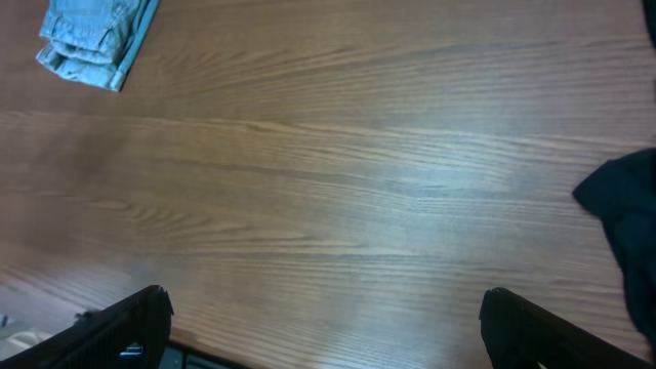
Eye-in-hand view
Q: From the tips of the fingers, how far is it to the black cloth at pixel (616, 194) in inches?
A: 15.7
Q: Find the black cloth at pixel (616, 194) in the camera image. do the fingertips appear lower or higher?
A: lower
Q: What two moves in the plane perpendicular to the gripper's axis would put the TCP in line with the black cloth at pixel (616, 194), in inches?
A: 12.0 to the right / 3.3 down
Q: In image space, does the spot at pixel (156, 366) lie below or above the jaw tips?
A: below
